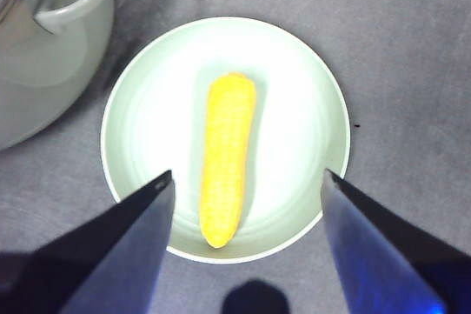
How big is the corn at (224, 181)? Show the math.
Real size ≈ 13.2 cm
Edge pixels: (219, 247), (233, 73)
Size in pixels = √((233 - 219)² + (247 - 73)²) = 175 px
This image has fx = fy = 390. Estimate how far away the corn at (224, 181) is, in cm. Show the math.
Distance from the camera = focal length · real size / size in pixels = 390 · 13.2 / 175 = 29.4 cm
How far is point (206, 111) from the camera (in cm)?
31.0
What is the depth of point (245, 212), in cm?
31.9
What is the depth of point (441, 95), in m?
0.347
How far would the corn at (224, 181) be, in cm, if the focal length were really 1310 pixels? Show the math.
Distance from the camera = focal length · real size / size in pixels = 1310 · 13.2 / 175 = 98.8 cm
